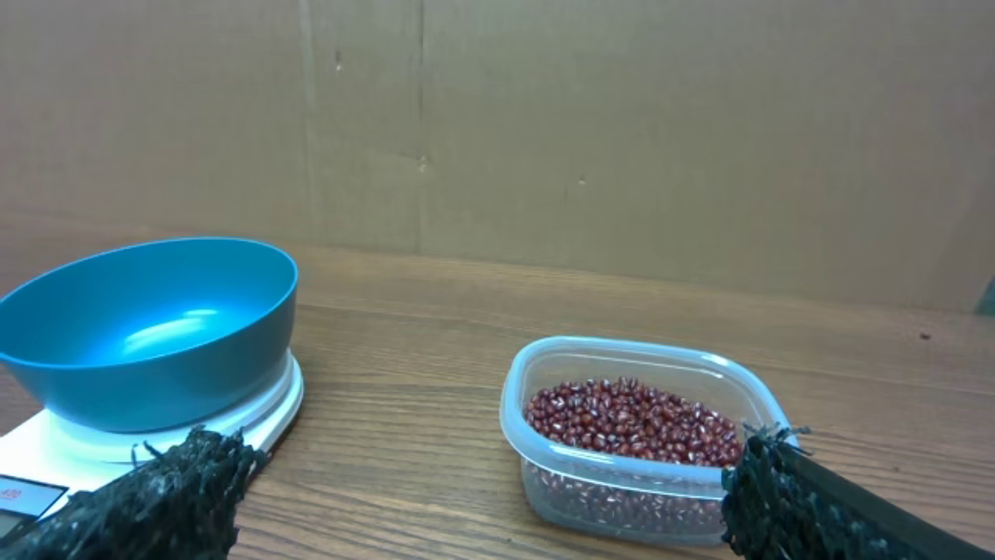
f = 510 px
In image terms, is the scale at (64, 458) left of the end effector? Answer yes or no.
Yes
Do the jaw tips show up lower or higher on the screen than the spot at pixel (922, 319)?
In the camera image, the jaw tips appear lower than the spot at pixel (922, 319).
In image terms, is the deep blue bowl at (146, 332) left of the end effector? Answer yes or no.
Yes
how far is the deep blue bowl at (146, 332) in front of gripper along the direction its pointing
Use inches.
Something like 9.9in.
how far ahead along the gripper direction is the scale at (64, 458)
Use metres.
0.149m along the approach axis.
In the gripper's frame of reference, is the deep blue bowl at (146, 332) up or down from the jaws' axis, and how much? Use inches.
You'd move 4.8in down.
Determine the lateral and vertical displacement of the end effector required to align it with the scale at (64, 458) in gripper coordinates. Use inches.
Shift 9.9in left and 5.8in down.
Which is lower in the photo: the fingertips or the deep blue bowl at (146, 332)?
The fingertips are lower in the photo.
